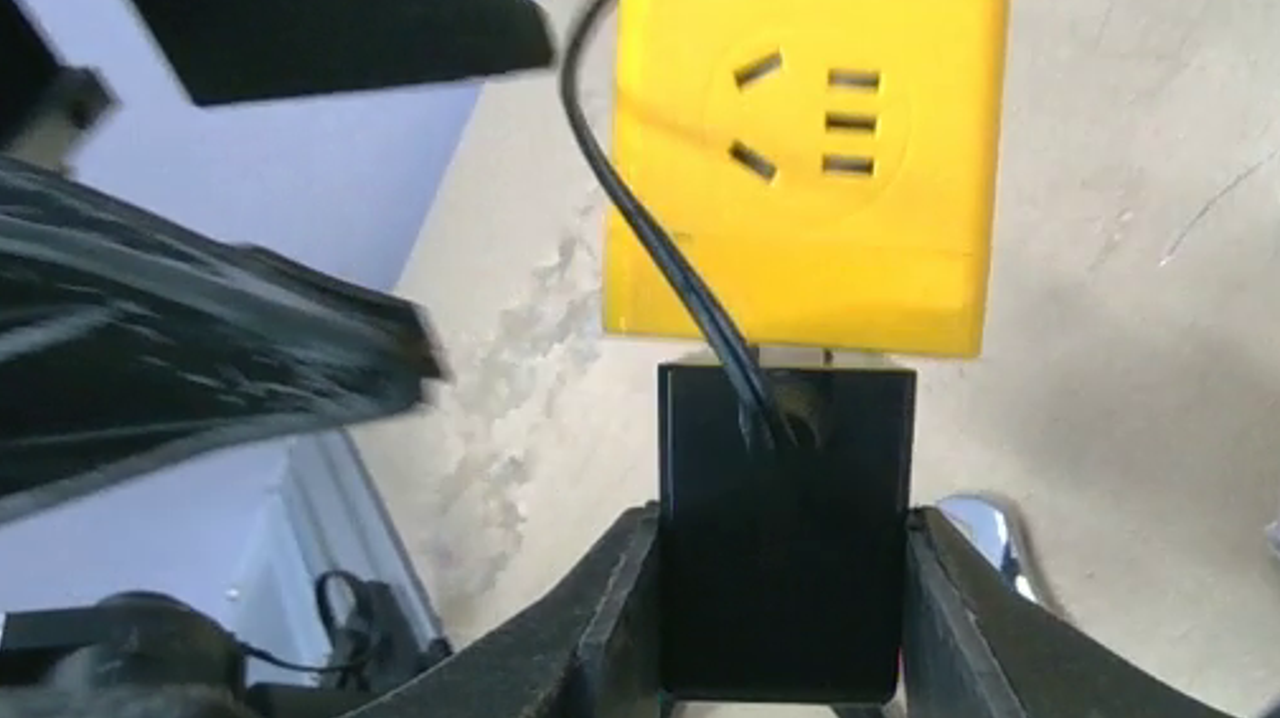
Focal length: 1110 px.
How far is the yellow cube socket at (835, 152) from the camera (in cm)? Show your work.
Real size ~ 5.5 cm
Endpoints: (613, 138), (993, 163)
Apparent size = sqrt((993 - 613)**2 + (163 - 138)**2) = 381 px
Depth = focal length * real size / apparent size = 1110 * 5.5 / 381 = 16.0 cm
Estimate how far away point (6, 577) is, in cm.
61.7
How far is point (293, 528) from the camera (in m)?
0.633
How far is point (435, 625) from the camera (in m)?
0.479
